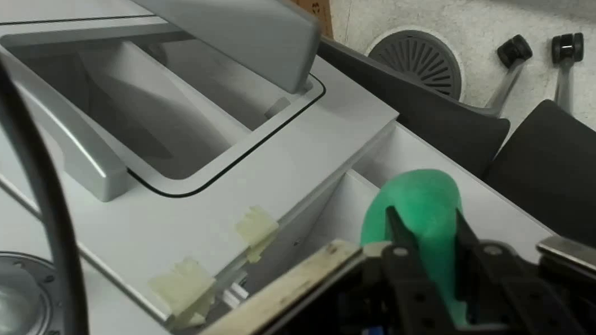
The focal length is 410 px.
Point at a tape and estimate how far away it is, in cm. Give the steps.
Pixel: (257, 226)
Opposite edges: (239, 221), (268, 245)
Size in pixels = √((268 - 239)² + (245 - 221)²) = 38 px
Real size ≈ 2.1 cm
Depth = focal length × real size / size in pixels = 410 × 2.1 / 38 = 22.7 cm
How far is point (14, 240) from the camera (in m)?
0.165
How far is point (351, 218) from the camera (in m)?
0.337
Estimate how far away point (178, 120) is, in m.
0.329
